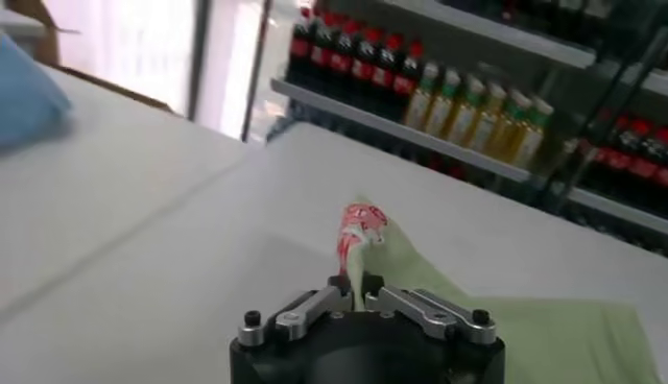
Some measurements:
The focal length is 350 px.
Question: Report the depth value at the surface at column 189, row 24.
A: 114 cm B: 183 cm
Answer: B

Question: Can you estimate how far the surface at column 165, row 259 is from the surface at column 30, row 253?
A: 19 cm B: 2 cm C: 4 cm D: 9 cm
Answer: D

Question: At what distance from the camera does the surface at column 109, row 269 appear?
A: 37 cm B: 26 cm
Answer: B

Question: What's the z-distance of the surface at column 165, row 259 from the camera?
A: 28 cm B: 46 cm C: 17 cm
Answer: A

Question: need distance the surface at column 33, row 271 to the surface at column 189, row 24
A: 104 cm B: 195 cm C: 366 cm
Answer: B

